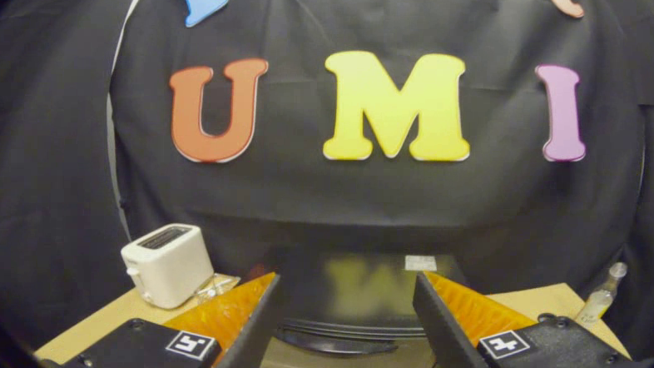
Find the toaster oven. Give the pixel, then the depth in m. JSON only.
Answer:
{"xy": [352, 335], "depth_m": 0.251}

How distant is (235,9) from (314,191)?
25.92 inches

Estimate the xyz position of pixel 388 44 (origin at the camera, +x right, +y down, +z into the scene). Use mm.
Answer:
(145, -397, 569)

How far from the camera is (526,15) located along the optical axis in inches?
17.35

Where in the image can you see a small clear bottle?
[606, 292]

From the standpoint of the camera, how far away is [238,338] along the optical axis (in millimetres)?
83

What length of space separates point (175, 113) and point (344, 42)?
1.704ft

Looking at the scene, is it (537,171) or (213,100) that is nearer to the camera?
(537,171)

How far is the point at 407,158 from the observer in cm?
60.4

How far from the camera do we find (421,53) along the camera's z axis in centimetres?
56.0

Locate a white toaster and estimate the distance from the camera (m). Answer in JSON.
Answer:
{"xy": [167, 263], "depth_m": 0.470}

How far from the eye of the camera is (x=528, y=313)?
0.40 m

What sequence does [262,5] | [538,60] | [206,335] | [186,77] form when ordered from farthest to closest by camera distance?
[186,77] > [262,5] > [538,60] > [206,335]

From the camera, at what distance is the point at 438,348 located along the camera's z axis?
0.09 m

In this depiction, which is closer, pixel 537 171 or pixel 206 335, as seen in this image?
pixel 206 335

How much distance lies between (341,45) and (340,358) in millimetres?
762

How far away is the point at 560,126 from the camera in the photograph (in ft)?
1.56

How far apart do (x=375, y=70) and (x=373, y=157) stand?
9.74 inches

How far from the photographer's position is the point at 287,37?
0.60m

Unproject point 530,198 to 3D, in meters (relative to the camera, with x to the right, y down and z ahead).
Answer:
(0.522, 0.051, 0.546)
